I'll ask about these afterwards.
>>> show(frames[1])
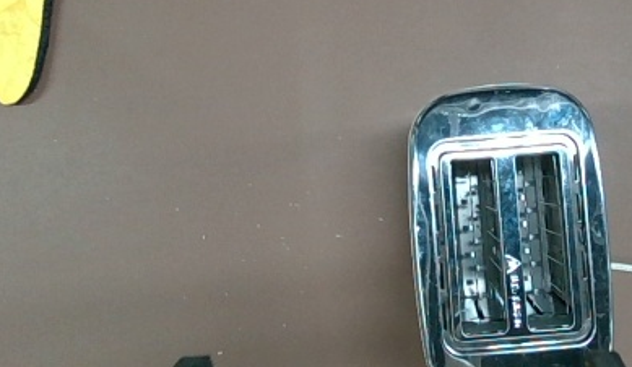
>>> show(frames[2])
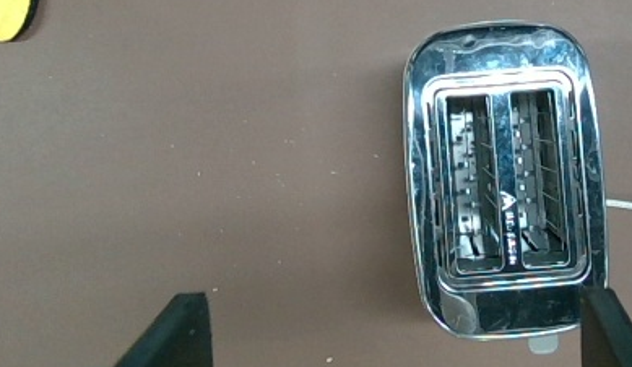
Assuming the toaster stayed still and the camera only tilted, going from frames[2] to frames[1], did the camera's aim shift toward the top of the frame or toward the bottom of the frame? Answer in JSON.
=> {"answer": "toward the top of the frame"}
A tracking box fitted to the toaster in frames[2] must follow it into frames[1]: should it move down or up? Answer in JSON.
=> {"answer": "down"}
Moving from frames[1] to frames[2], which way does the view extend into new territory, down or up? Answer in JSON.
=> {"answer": "down"}
